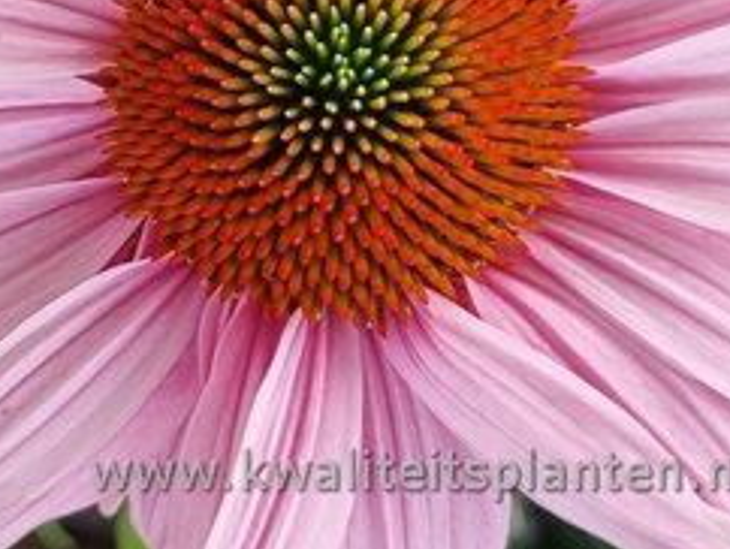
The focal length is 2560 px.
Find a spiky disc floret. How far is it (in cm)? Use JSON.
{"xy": [345, 88], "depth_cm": 19.3}
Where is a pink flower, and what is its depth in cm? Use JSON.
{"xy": [348, 92], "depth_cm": 19.3}
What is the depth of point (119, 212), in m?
0.196
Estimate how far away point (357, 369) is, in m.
0.194
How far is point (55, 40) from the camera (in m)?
0.195
